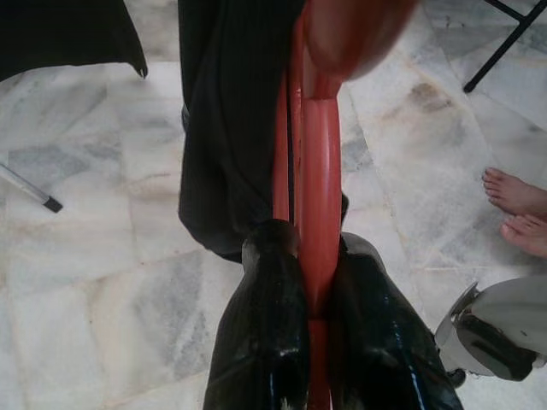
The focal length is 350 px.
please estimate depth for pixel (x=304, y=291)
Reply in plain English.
The camera is separated from pixel (x=304, y=291) by 2.8 inches.

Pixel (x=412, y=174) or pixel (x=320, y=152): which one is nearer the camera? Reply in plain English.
Comparing pixel (x=412, y=174) with pixel (x=320, y=152), the nearer to the camera is pixel (x=320, y=152).

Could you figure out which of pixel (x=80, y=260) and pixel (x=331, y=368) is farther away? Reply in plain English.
Ranking pixel (x=80, y=260) and pixel (x=331, y=368) by depth, the farther comes out as pixel (x=80, y=260).

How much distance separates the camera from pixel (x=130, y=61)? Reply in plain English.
In this image, the depth of pixel (x=130, y=61) is roughly 32.5 inches.

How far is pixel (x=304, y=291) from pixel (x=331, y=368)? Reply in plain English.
Straight-line distance, pixel (x=304, y=291) to pixel (x=331, y=368): 0.6 inches.

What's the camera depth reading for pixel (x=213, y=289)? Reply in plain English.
Pixel (x=213, y=289) is at a depth of 30.1 inches.

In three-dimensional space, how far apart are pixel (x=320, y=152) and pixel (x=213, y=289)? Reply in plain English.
The distance of pixel (x=320, y=152) from pixel (x=213, y=289) is about 28.9 inches.

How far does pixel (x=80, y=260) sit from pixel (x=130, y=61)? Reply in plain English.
The distance of pixel (x=130, y=61) from pixel (x=80, y=260) is about 18.8 inches.

